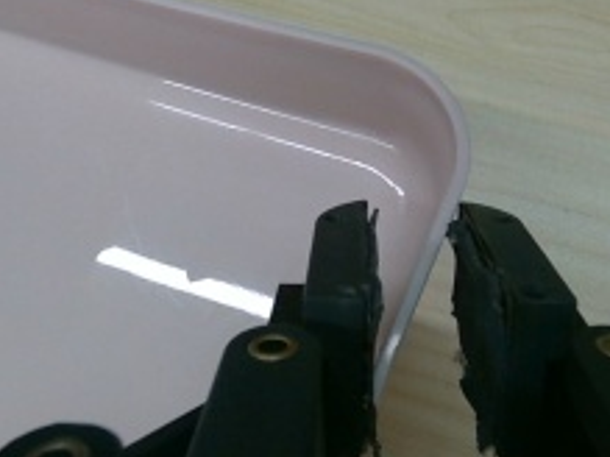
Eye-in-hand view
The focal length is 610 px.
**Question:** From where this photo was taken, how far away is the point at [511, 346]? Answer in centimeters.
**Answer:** 7.2

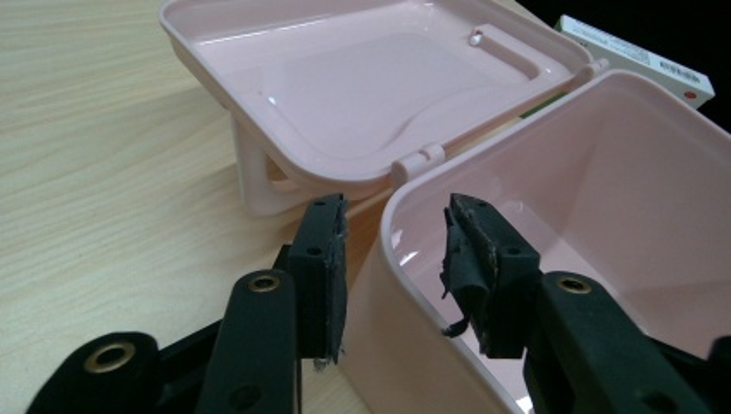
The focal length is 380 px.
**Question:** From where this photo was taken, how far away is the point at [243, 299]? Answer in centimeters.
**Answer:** 6.7

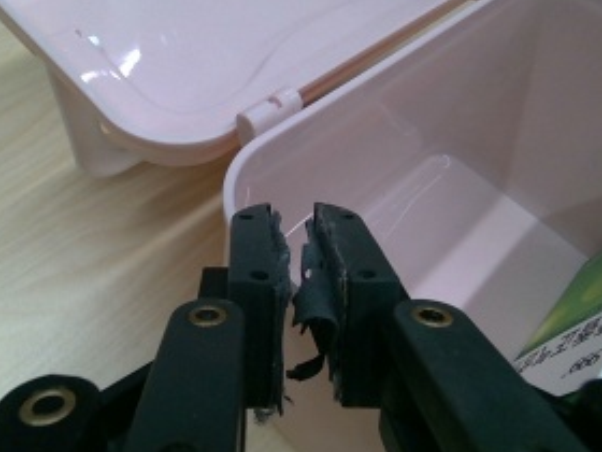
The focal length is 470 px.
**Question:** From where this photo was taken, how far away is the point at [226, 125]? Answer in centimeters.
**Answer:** 14.0

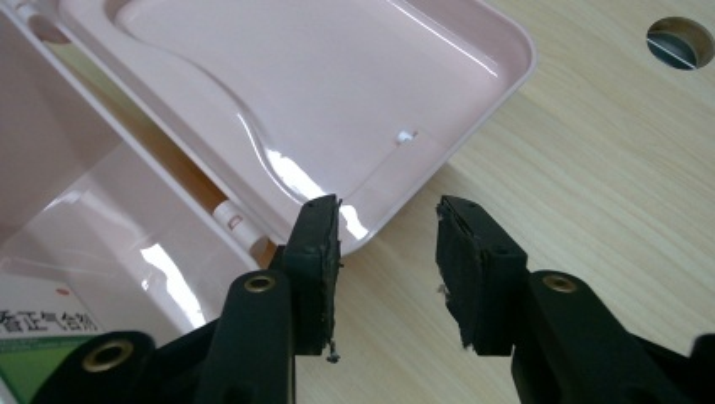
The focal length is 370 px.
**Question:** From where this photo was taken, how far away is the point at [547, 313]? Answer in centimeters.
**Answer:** 6.1

